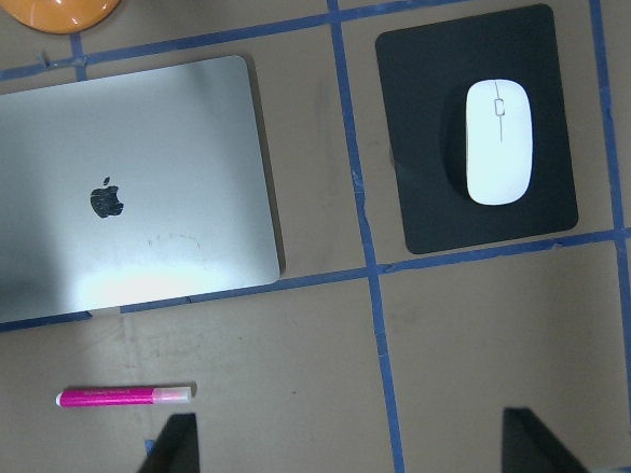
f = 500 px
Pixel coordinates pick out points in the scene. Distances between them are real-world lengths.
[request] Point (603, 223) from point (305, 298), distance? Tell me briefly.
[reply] Around 29.3 centimetres.
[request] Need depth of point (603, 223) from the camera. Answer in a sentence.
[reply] The camera is 48.0 centimetres from point (603, 223).
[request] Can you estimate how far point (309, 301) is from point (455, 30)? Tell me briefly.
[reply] Straight line: 28.8 centimetres.
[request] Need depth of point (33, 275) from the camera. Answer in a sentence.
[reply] It's about 48.5 centimetres away.
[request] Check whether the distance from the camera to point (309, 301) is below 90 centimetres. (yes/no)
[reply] yes
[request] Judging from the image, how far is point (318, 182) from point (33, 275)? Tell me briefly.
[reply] Looks like 29.2 centimetres.
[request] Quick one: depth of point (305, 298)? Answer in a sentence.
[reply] It's roughly 49.0 centimetres from the lens.
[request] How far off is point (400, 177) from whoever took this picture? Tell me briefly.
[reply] 47.8 centimetres, roughly.
